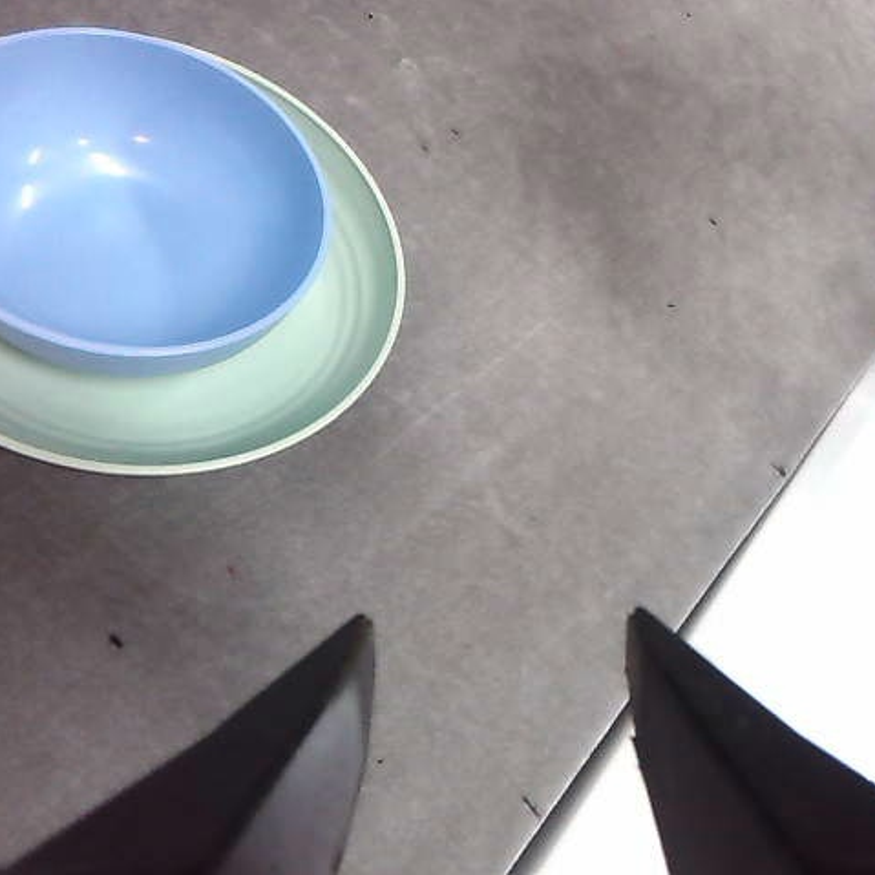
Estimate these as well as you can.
Query: I'd like to know the vertical offset, gripper frame, from my fingers' line to the bowl seen at (x=106, y=181). Report lengths in centimeters. Positive means down.
Result: -5.0
Query: left shift needed to align gripper with the plate seen at (x=300, y=375)? (yes/no)
Result: Yes
Query: What is the projected distance from the fingertips to the plate seen at (x=300, y=375) along the approach direction (centimeters)?
Result: 21.4
Query: What advance is still needed to bring the fingertips level with the bowl seen at (x=106, y=181) (centimeters)?
Result: 24.4
